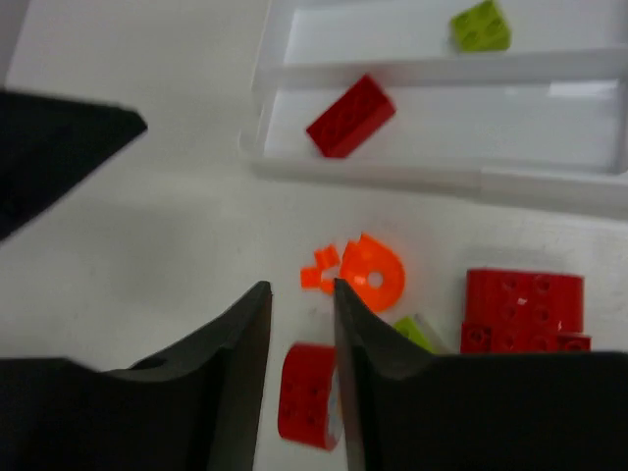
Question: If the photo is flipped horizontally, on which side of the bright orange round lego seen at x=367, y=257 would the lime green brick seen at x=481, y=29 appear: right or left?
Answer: Left

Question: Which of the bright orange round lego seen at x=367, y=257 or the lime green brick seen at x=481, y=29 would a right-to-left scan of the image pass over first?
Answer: The lime green brick

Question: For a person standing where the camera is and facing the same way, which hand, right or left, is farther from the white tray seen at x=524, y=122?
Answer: Left

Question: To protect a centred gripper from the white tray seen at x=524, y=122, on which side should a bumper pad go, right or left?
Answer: Right

